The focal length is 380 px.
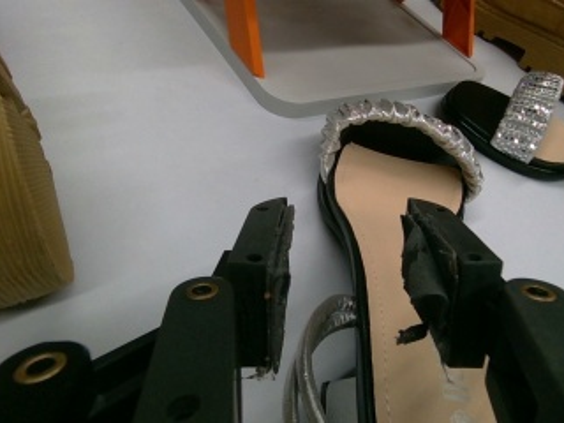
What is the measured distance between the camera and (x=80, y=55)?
0.245 meters

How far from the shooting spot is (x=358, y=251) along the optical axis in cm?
14.7

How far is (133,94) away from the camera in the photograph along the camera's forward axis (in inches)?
9.17

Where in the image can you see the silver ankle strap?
(309, 348)

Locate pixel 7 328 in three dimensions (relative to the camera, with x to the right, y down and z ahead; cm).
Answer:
(-9.4, 4.0, 14.0)

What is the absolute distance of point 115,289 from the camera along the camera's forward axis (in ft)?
0.511

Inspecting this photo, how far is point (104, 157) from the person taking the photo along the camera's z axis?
0.197 metres

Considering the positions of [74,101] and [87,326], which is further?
[74,101]

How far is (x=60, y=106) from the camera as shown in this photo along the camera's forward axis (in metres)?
0.214

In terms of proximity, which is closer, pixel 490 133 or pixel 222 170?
pixel 222 170

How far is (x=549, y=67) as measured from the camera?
1.236 feet

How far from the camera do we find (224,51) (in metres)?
0.277

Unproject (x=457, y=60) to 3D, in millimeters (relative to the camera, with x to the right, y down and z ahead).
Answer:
(170, -146, 356)

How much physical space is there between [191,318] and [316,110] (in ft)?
0.704

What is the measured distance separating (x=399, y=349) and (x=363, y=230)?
62 millimetres

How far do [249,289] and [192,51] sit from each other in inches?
9.62

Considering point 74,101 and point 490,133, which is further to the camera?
point 490,133

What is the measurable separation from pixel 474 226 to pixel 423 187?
0.151 feet
